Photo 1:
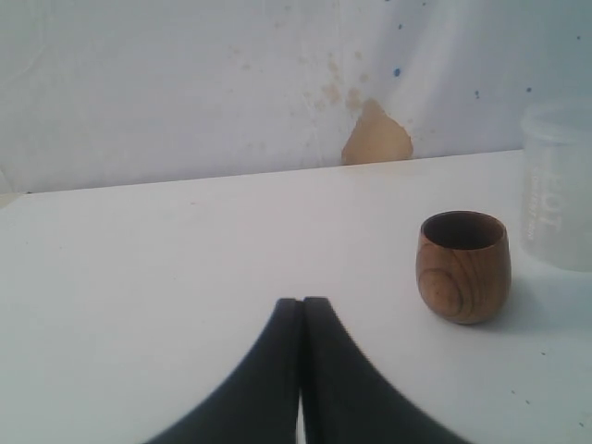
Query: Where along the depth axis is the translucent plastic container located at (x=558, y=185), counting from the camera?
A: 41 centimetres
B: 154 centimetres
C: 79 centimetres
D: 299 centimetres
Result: A: 41 centimetres
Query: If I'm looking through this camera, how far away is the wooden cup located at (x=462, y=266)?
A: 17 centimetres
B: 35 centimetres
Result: B: 35 centimetres
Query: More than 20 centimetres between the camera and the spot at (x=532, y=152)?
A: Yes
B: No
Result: A: Yes
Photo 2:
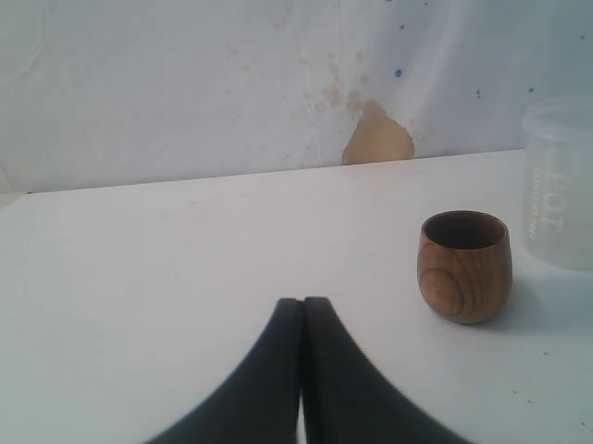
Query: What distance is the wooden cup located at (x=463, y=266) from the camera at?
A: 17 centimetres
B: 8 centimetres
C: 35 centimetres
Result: C: 35 centimetres
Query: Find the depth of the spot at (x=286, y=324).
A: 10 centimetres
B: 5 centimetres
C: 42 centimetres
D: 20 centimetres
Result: A: 10 centimetres
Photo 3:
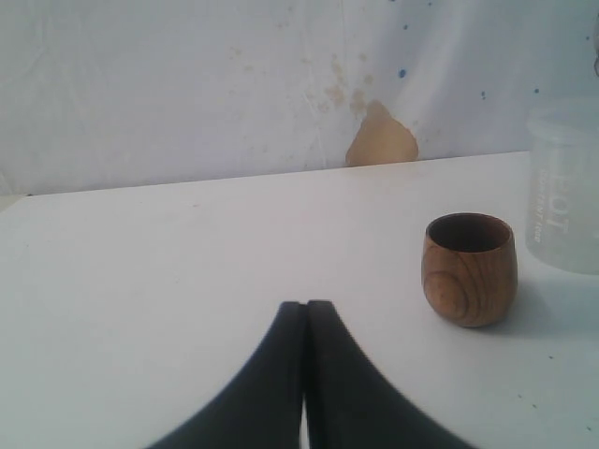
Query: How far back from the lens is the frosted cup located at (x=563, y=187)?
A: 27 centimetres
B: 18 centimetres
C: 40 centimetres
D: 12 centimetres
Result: C: 40 centimetres
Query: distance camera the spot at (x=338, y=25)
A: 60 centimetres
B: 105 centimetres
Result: A: 60 centimetres
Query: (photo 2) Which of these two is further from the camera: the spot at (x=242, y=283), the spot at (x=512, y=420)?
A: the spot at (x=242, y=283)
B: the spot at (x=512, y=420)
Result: A: the spot at (x=242, y=283)
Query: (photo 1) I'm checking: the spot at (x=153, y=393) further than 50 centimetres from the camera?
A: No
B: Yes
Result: A: No
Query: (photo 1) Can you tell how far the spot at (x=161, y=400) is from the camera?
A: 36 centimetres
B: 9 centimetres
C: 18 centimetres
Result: A: 36 centimetres
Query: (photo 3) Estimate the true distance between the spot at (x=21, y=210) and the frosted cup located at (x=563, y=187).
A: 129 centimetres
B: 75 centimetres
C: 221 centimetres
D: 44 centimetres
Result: B: 75 centimetres
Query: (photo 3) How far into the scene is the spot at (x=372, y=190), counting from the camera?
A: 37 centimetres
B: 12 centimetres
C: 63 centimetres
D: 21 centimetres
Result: C: 63 centimetres
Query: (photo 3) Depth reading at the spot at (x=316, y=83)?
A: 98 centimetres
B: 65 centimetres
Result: B: 65 centimetres
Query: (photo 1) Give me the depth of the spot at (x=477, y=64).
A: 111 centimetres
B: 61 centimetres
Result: B: 61 centimetres
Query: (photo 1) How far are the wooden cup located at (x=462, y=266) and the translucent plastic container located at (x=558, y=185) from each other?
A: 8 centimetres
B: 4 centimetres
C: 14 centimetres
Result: C: 14 centimetres
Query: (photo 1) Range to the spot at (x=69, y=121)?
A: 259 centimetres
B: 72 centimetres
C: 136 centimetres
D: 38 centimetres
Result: B: 72 centimetres
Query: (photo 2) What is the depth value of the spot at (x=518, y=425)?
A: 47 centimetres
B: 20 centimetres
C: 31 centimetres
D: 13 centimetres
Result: C: 31 centimetres
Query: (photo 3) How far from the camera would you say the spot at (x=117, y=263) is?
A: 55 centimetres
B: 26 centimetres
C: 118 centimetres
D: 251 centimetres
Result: A: 55 centimetres
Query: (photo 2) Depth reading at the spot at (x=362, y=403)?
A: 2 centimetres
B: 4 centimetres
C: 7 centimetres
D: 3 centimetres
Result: C: 7 centimetres
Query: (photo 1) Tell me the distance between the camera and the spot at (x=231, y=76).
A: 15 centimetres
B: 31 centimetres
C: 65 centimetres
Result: C: 65 centimetres
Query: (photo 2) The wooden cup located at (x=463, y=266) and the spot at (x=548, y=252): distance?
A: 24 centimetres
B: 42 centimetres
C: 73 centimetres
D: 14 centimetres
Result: D: 14 centimetres
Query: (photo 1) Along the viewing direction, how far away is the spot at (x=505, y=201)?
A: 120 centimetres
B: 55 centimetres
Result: B: 55 centimetres
